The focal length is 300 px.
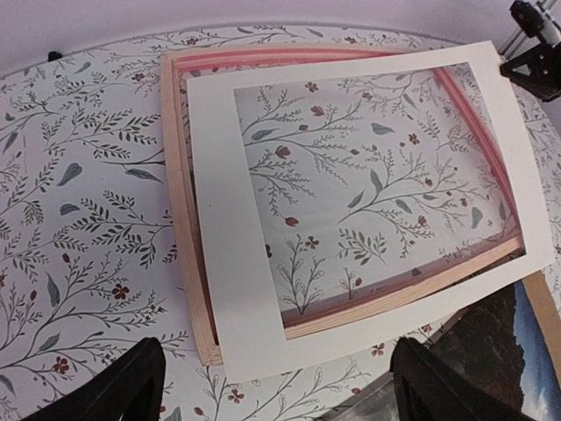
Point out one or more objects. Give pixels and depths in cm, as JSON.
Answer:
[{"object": "white mat", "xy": [235, 263], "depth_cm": 24.5}]

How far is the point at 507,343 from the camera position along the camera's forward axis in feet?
0.806

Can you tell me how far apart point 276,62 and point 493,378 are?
0.458 m

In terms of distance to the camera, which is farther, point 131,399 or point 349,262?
point 349,262

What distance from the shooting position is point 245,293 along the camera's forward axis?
0.766ft

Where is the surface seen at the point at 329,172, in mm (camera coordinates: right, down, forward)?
(52, -34, 299)

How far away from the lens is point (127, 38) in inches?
14.10

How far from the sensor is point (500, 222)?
316mm

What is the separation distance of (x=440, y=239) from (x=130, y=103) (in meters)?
0.374

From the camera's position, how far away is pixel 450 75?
39.9cm

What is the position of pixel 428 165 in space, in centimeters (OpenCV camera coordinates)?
(18.1, -4.9, 32.7)

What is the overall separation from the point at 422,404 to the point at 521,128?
366 mm

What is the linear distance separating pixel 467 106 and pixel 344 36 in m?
0.219

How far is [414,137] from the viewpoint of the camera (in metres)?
0.341

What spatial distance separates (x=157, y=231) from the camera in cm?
24.6

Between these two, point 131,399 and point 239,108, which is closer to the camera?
point 131,399

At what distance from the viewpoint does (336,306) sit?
237 mm

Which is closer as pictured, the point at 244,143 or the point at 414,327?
the point at 414,327
